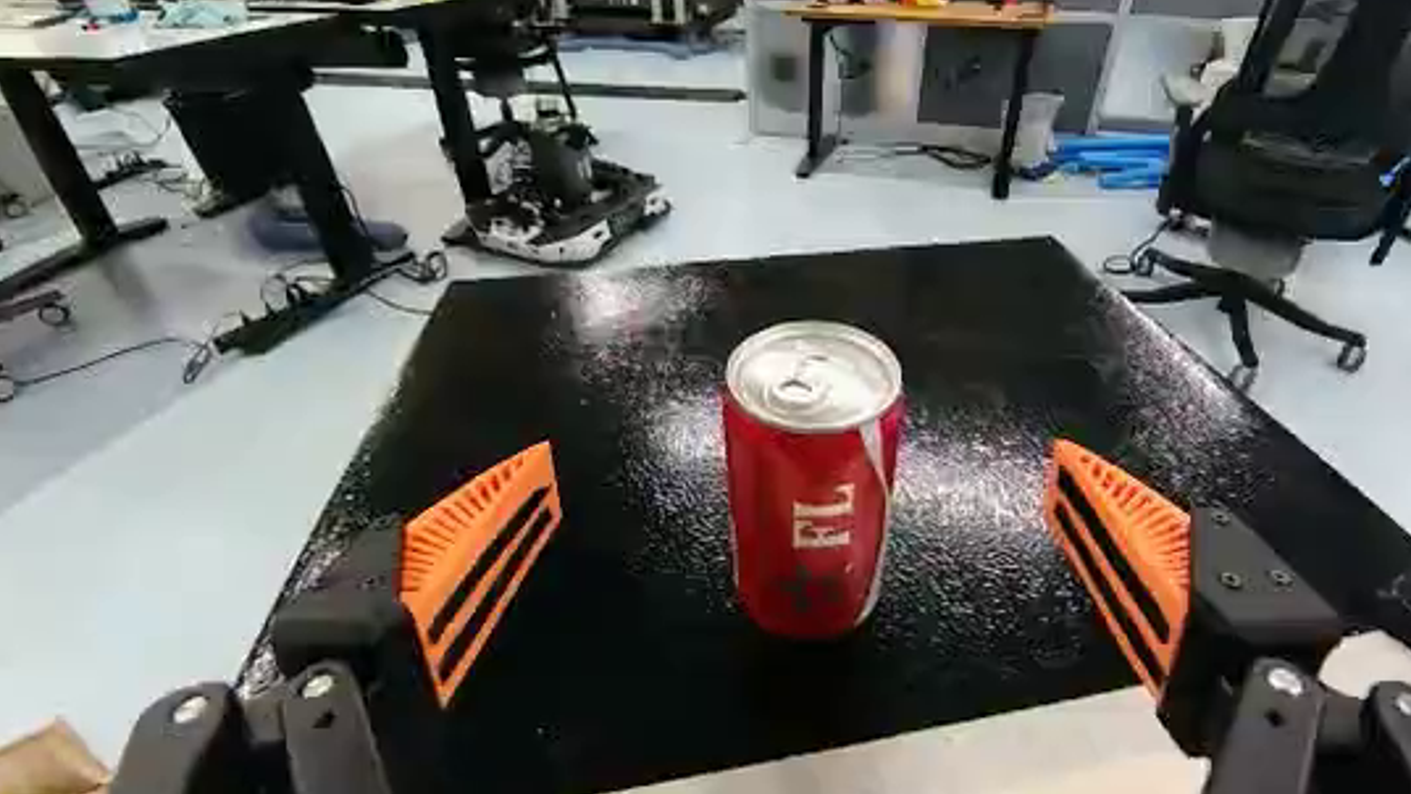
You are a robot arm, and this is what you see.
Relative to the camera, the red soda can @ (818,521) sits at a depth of 7.7 in.
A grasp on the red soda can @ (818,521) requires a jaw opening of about 2.1 in.
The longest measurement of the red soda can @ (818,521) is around 4.5 in.
